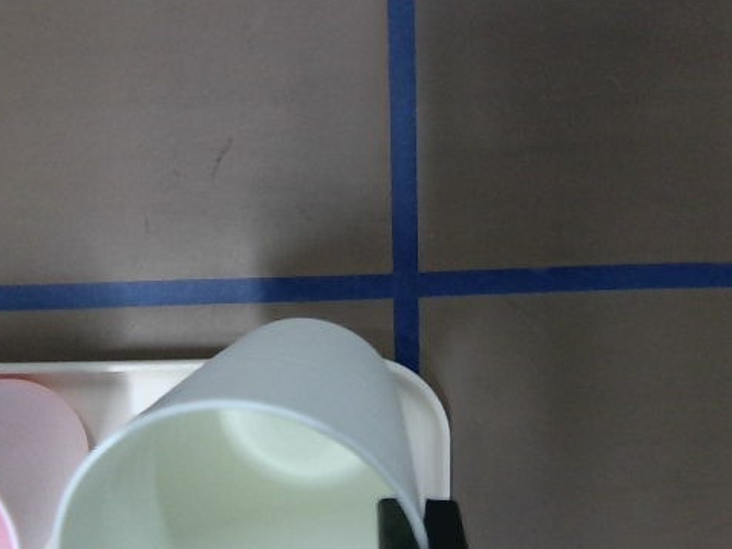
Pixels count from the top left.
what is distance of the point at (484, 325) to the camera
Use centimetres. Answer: The camera is 28.2 centimetres from the point at (484, 325).
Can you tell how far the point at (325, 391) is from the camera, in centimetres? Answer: I'd say 15.7 centimetres.
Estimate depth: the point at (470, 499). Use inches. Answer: About 11.6 inches.
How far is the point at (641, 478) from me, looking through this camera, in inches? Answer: The camera is 11.5 inches from the point at (641, 478).
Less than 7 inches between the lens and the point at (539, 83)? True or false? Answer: false
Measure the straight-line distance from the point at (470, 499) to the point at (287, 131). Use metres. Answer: Around 0.167 metres, point to point.
